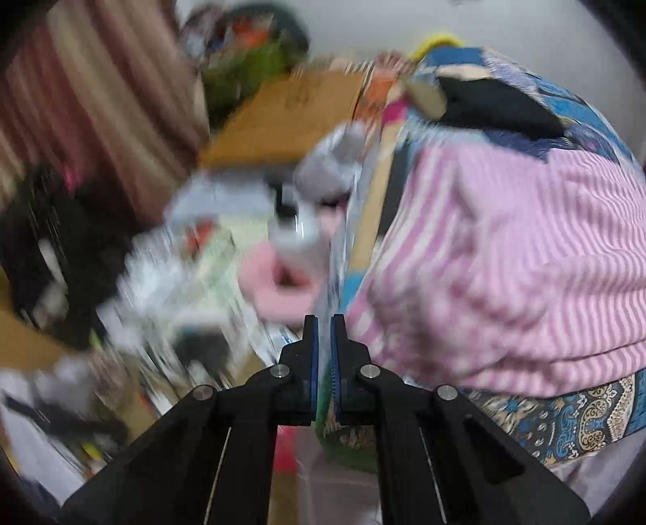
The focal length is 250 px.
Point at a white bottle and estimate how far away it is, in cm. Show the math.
Pixel: (299, 241)
Opposite edges: (272, 245), (318, 221)
Size in pixels = sqrt((318 - 272)^2 + (245 - 221)^2) = 52 px
True size ≈ 6.3 cm
Depth = focal length * true size / size in pixels = 250 * 6.3 / 52 = 30.3 cm
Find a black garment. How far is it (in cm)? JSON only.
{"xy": [487, 103], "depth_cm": 27.8}
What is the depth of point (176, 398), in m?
0.301
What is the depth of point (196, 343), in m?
0.295
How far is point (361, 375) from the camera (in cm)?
7.4
